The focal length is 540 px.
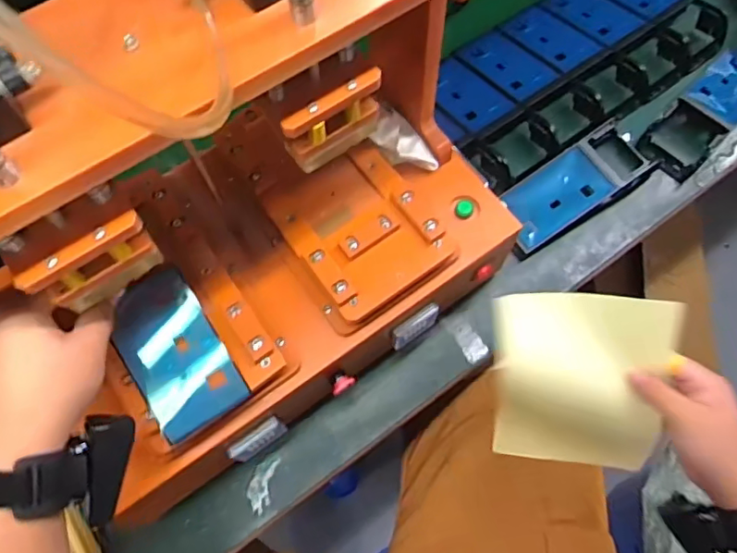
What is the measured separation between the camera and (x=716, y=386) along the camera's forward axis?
1.517 ft

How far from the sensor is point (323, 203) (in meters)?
0.49

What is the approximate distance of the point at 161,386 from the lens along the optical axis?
0.43 m

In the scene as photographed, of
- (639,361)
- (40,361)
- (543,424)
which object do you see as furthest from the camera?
(543,424)

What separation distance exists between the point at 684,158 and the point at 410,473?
0.53 meters

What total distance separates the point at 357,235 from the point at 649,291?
869mm

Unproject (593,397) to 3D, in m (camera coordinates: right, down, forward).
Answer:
(0.217, 0.116, 0.519)

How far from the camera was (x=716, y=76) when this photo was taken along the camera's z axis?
2.303ft

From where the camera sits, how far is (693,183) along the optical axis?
0.69 m

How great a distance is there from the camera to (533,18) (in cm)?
75.3

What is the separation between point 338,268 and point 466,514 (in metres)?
0.32

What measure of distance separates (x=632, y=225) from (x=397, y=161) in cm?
31.9

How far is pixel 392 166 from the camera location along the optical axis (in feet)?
1.75

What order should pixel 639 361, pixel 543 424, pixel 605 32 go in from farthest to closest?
pixel 605 32 → pixel 543 424 → pixel 639 361

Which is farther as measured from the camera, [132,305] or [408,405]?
[408,405]

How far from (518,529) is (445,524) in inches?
3.06

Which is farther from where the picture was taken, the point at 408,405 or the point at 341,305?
the point at 408,405

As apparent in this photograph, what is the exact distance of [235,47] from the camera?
0.29 meters

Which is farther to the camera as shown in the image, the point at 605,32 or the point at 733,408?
the point at 605,32

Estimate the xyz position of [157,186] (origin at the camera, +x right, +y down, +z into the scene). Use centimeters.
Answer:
(-18.9, -8.1, 49.3)

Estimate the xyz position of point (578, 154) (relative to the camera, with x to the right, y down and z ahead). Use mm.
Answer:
(254, -147, 651)

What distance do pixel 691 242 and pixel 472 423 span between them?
773mm

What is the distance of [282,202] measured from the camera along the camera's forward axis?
49.4 cm
